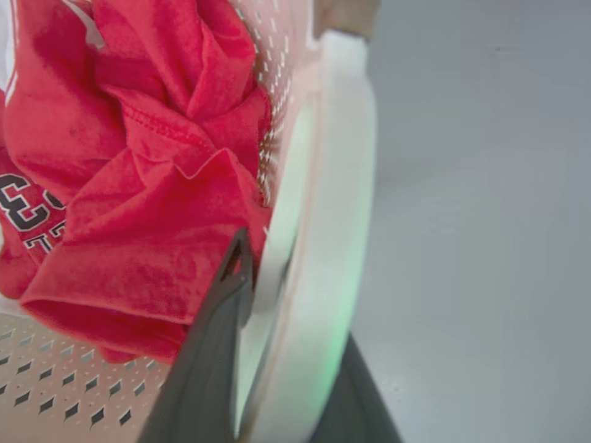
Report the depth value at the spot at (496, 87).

292 millimetres

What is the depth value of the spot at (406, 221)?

298 millimetres

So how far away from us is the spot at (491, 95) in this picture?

295 millimetres

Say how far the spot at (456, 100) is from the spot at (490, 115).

37 millimetres

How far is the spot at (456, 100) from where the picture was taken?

295 millimetres

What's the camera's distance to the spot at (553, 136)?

312 millimetres

